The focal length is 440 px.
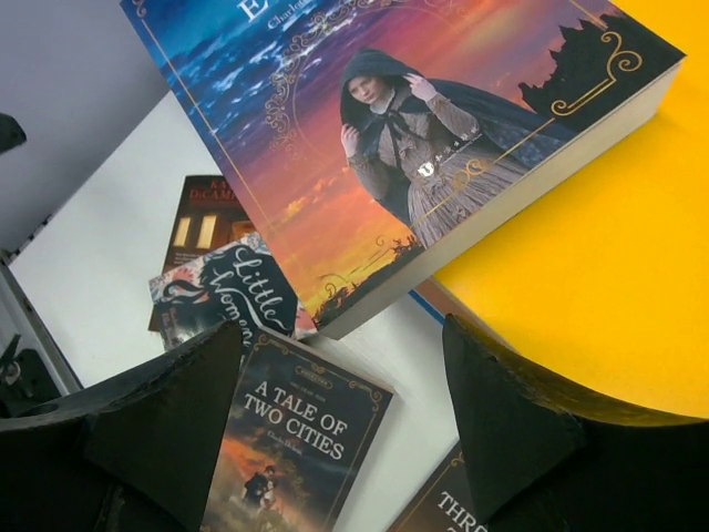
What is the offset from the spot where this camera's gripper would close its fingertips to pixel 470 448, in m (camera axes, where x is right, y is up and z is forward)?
(0.035, -0.027, -0.036)

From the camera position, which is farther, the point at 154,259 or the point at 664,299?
the point at 154,259

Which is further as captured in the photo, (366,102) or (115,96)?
(115,96)

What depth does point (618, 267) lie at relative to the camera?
0.149 m

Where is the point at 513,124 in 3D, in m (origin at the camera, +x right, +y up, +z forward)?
(0.053, 0.049, 0.147)

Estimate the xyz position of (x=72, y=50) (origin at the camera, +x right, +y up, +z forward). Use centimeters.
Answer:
(-35.1, 27.1, 53.5)

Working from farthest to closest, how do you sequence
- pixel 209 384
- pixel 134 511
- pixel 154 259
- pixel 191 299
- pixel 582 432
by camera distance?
pixel 154 259 > pixel 191 299 > pixel 209 384 > pixel 134 511 > pixel 582 432

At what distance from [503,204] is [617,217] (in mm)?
42

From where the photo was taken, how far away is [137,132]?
0.611 m

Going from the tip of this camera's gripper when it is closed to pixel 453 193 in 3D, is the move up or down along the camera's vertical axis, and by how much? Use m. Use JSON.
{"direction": "up", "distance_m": 0.045}

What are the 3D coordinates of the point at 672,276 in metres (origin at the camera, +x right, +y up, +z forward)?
(0.105, -0.002, 0.144)

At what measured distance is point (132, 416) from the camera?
0.076 meters

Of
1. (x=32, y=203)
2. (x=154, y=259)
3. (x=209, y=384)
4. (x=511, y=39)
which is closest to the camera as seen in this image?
(x=209, y=384)

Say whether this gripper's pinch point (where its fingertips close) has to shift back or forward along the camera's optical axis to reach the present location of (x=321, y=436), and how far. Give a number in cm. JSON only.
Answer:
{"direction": "forward", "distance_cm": 25.6}

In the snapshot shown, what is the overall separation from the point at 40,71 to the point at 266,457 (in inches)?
20.75

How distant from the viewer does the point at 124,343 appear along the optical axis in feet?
1.724

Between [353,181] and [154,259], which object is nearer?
[353,181]

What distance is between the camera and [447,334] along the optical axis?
14.1 centimetres

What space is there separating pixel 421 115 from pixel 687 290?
0.352 feet

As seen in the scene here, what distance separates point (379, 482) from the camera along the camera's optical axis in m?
0.409

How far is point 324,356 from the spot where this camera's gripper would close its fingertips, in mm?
281

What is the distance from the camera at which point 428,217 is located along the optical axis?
14.8 centimetres

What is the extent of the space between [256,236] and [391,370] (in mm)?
201

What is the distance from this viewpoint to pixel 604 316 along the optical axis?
5.79 inches

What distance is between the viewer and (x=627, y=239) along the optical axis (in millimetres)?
151

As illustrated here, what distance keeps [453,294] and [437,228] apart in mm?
30

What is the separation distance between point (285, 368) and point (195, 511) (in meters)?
0.319
